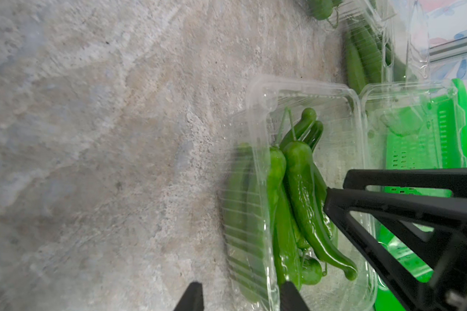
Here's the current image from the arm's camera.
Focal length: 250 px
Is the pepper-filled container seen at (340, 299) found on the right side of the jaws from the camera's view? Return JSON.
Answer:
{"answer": true}
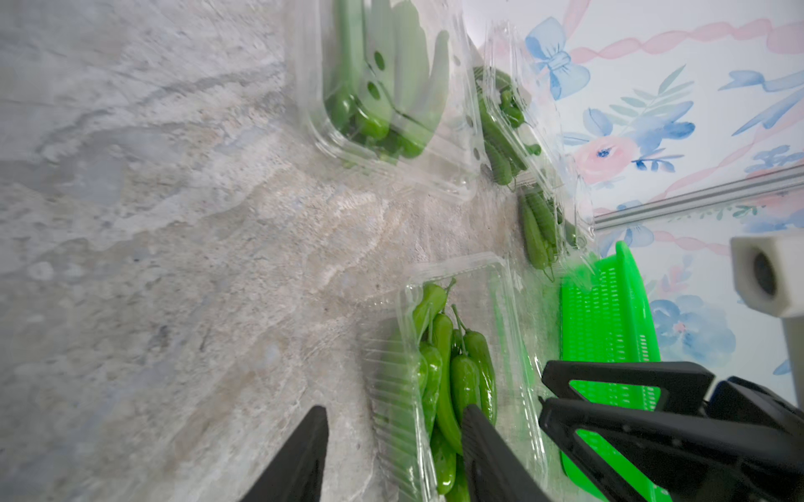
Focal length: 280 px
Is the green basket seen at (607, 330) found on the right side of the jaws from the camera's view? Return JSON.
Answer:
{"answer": true}
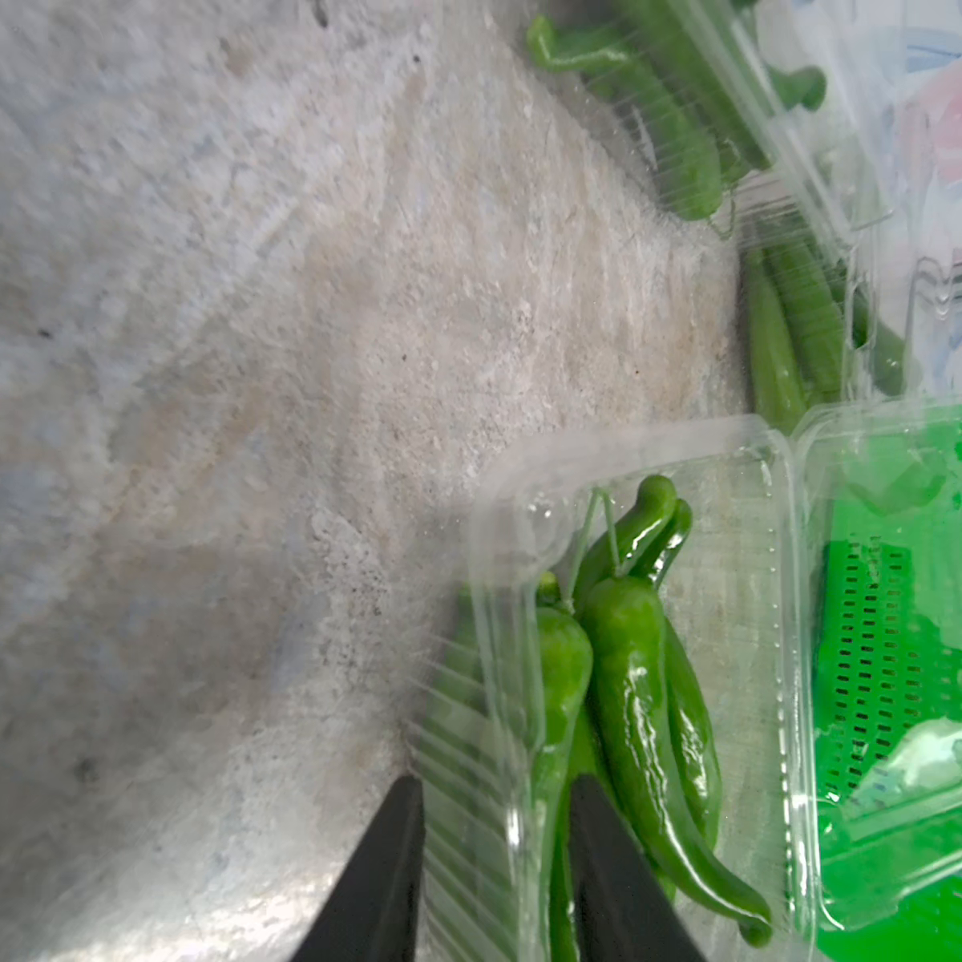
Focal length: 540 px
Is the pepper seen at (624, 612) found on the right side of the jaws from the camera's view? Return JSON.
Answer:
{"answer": true}
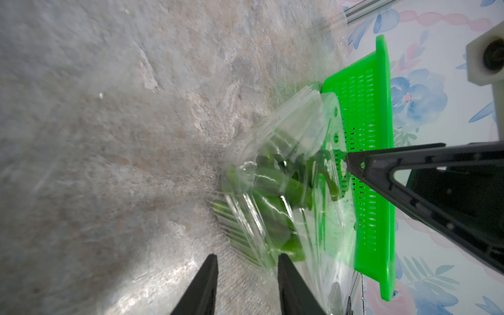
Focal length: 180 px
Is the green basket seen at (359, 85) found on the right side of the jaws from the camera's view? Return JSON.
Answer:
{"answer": true}
